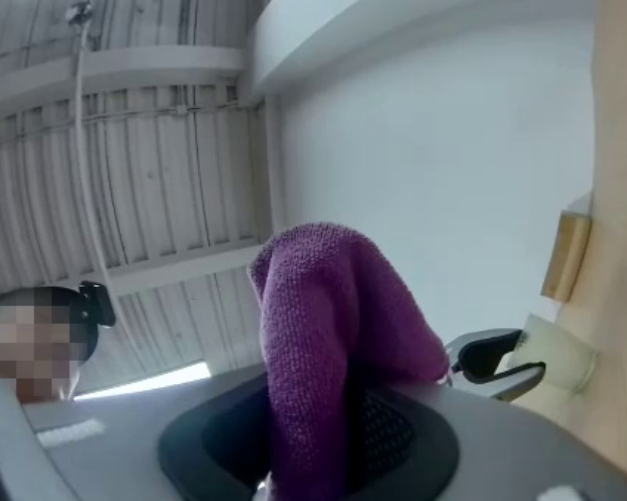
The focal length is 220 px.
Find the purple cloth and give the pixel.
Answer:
[326, 325]

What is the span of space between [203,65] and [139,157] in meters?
0.809

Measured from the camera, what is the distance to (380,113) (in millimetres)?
869

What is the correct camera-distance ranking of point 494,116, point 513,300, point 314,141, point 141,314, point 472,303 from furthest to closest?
1. point 141,314
2. point 314,141
3. point 472,303
4. point 513,300
5. point 494,116

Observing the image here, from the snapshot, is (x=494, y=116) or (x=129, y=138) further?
(x=129, y=138)

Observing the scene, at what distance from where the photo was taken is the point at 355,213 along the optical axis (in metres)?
1.153

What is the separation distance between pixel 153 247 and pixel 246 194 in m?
0.907

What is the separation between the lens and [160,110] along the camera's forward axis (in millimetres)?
1347

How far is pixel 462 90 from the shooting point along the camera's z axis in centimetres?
57.7

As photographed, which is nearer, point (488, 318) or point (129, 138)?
point (488, 318)

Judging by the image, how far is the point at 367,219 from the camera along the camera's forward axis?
1.096 metres

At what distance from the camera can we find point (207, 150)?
1639 millimetres

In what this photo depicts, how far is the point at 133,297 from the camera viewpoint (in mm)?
1578

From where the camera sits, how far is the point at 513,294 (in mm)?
601

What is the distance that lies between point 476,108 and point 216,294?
2.223m

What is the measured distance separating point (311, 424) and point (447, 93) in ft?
3.108

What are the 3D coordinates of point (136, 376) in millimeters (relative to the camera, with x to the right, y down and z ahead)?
(-1733, 1230, 1690)

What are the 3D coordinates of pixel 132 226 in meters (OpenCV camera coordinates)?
(-1.408, -0.186, 1.467)
